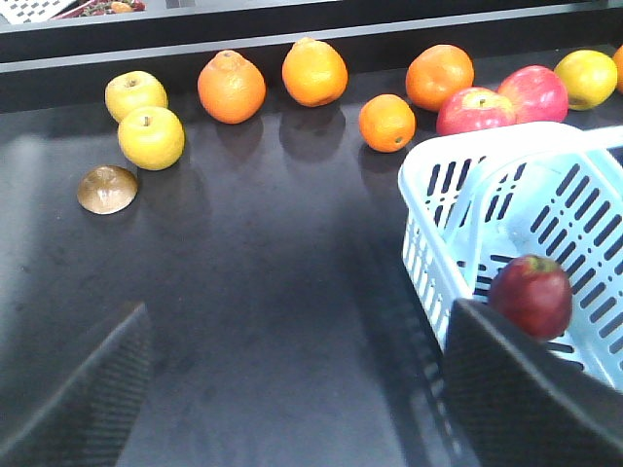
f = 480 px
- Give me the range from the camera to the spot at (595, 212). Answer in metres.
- 0.452 metres
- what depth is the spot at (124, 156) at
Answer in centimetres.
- 66.0 centimetres
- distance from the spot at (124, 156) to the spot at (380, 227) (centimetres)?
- 35.8 centimetres
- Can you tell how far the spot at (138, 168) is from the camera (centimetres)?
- 64.2 centimetres
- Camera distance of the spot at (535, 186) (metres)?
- 0.513 metres
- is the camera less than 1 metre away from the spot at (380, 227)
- Yes
